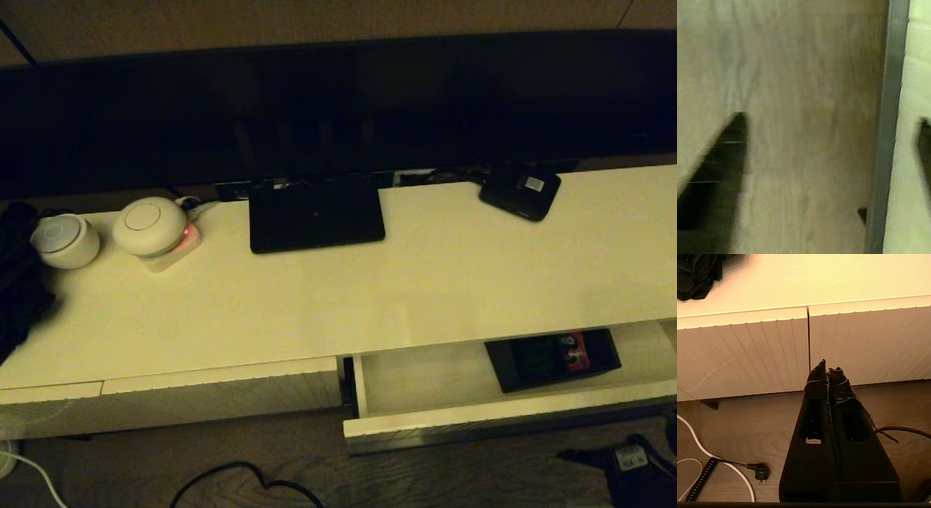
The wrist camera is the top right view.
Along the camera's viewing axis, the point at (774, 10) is 46.5cm out.
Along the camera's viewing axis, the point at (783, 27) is 47.4cm out.
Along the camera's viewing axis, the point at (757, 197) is 56.6cm out.
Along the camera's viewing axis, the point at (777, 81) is 50.1cm out.
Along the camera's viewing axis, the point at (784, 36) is 47.9cm out.
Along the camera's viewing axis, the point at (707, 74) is 47.5cm out.
